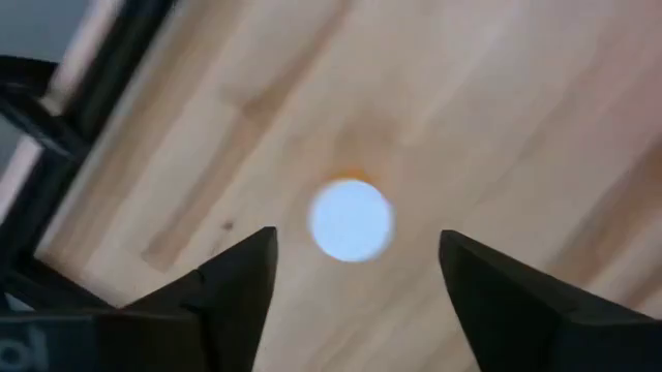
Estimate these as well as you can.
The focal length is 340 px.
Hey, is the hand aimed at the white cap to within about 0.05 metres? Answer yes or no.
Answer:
Yes.
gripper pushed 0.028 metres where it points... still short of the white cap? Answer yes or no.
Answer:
Yes.
